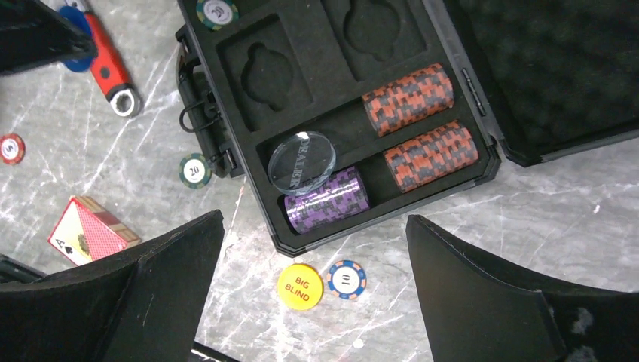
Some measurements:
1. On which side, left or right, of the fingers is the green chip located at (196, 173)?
left
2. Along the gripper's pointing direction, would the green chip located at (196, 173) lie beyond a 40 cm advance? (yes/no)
No.
